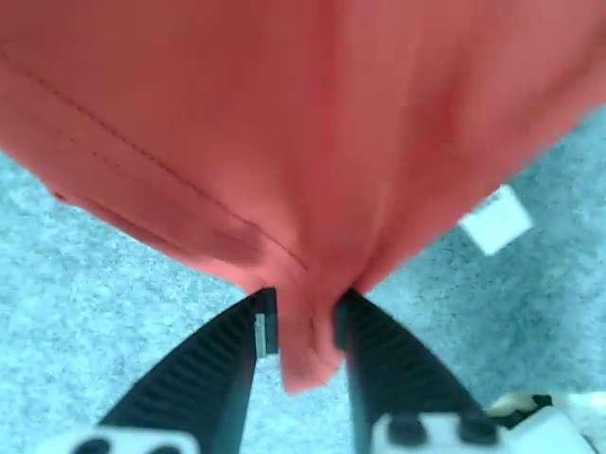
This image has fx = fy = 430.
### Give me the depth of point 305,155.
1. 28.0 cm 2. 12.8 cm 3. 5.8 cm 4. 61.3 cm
2

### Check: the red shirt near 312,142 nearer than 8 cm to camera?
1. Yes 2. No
2

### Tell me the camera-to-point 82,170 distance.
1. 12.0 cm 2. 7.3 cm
1

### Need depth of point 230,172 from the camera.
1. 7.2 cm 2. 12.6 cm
2

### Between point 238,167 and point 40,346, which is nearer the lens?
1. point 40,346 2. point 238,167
2

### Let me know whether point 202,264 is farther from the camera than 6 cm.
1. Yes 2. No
1

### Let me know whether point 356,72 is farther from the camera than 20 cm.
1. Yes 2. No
2

